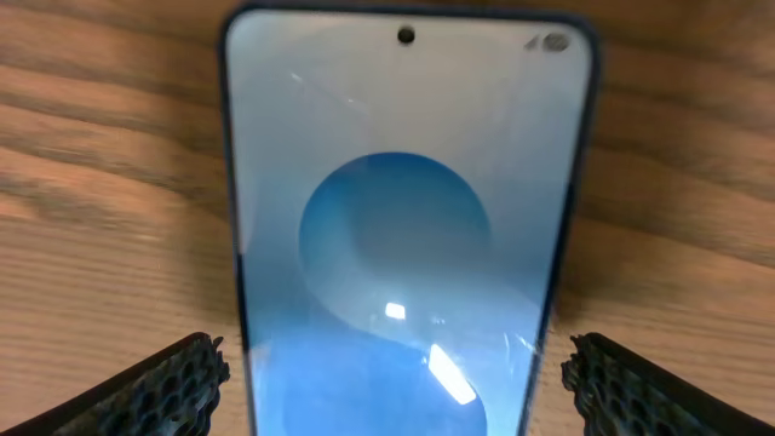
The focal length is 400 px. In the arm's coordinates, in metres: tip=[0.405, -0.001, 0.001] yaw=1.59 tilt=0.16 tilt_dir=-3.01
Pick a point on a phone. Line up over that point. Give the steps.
Phone: pixel (407, 113)
Where the gripper would land: (386, 353)
Offset right in the image ≈ 0.003 m
Offset up in the image ≈ 0.058 m
Image right, in the arm's axes = (cos(yaw), sin(yaw)) = (cos(1.59), sin(1.59)) = (-0.019, 1.000)
Image up, in the arm's axes = (-sin(yaw), cos(yaw)) = (-1.000, -0.019)
Move = offset right × image right + offset up × image up = 0.003 × (-0.019, 1.000) + 0.058 × (-1.000, -0.019) = (-0.058, 0.002) m
Target = tip + move = (0.405, -0.001) + (-0.058, 0.002) = (0.347, 0.001) m
Distance to move = √((-0.058)² + 0.002²) = 0.058 m
Lined up before moving (within 0.02 m)? 0.058 ≥ 0.02, so no
